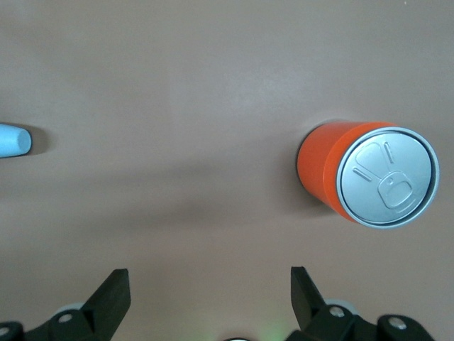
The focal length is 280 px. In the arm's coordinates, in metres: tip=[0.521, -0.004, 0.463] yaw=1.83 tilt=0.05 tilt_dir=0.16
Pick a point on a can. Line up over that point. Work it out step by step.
Can: at (374, 170)
Where the gripper would land: (222, 165)
Error right in the image ≈ 0.239 m
Error up in the image ≈ 0.015 m
Image right, in the arm's axes = (cos(yaw), sin(yaw)) = (cos(1.83), sin(1.83)) = (-0.256, 0.967)
Image up, in the arm's axes = (-sin(yaw), cos(yaw)) = (-0.967, -0.256)
Move = error right · image right + error up · image up = 0.239 · (-0.256, 0.967) + 0.015 · (-0.967, -0.256) = (-0.076, 0.227) m
New position = tip + move = (0.521, -0.004) + (-0.076, 0.227) = (0.445, 0.223) m
Distance to move = √((-0.076)² + 0.227²) = 0.239 m
Lined up before the move (within 0.02 m)? 0.239 ≥ 0.02, so no
